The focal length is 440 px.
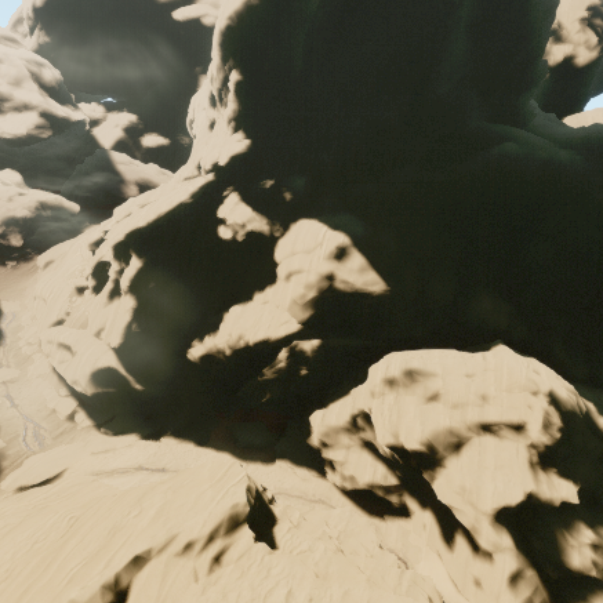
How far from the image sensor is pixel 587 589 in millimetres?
24311

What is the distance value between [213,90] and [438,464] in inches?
1510

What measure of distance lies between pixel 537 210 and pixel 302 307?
76.6 feet

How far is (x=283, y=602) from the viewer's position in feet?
46.1

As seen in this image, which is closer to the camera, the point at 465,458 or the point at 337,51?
the point at 465,458

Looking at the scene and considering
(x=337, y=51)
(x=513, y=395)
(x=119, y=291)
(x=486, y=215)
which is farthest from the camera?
(x=119, y=291)

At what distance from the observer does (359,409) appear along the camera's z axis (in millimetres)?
31114

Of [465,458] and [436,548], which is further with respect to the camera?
[436,548]

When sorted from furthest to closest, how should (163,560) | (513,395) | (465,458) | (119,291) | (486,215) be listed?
(119,291), (486,215), (513,395), (465,458), (163,560)

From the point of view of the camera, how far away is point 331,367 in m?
36.4

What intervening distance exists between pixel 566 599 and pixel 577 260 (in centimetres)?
2413

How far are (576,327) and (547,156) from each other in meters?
16.1

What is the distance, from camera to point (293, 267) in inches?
1425

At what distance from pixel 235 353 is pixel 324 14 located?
28064 mm

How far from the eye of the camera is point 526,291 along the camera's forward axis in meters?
36.9

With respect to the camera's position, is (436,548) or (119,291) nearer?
(436,548)

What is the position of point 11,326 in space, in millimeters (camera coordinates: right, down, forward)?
(-31131, 2451, 50661)

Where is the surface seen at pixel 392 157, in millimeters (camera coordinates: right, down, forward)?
(8974, -14096, 41676)

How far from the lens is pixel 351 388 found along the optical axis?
35.3 metres

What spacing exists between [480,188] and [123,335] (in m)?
34.9

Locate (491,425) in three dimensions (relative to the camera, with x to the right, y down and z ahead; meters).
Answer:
(11.86, 7.62, 27.16)

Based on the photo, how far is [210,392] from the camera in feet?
129

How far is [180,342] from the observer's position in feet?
129
